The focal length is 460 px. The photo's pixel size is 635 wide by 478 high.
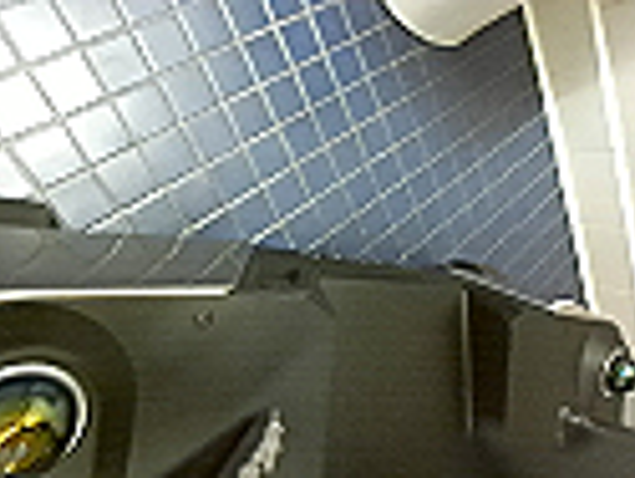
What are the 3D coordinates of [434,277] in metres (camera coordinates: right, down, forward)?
(0.113, 0.037, 0.438)

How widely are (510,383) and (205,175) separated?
38.2cm

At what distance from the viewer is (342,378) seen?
0.352 m

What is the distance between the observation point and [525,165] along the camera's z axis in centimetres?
82.7

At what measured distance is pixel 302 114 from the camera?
0.581m

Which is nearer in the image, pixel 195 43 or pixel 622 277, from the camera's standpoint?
pixel 195 43

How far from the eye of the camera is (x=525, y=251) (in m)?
0.857

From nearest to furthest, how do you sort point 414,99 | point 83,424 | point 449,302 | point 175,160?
1. point 83,424
2. point 449,302
3. point 175,160
4. point 414,99

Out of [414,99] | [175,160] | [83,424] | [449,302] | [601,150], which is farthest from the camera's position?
[601,150]

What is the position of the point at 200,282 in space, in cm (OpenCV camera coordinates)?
(-6.7, 2.5, 26.4)

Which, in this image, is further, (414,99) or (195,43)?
(414,99)

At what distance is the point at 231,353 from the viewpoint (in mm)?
262

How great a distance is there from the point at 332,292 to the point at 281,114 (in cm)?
29.1

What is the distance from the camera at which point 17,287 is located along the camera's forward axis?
21.0 centimetres

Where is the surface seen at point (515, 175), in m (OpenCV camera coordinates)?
(0.357, -0.114, 0.814)

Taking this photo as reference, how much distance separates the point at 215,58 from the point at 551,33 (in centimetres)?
61.1

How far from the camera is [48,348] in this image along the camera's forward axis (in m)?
0.204

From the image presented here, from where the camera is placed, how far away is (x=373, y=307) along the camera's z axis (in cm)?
37.8

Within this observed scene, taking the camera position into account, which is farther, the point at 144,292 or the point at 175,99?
the point at 175,99

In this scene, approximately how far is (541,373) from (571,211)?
0.614 meters

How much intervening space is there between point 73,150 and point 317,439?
36.2 centimetres

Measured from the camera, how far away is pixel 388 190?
0.666 meters

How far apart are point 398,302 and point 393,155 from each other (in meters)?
0.324
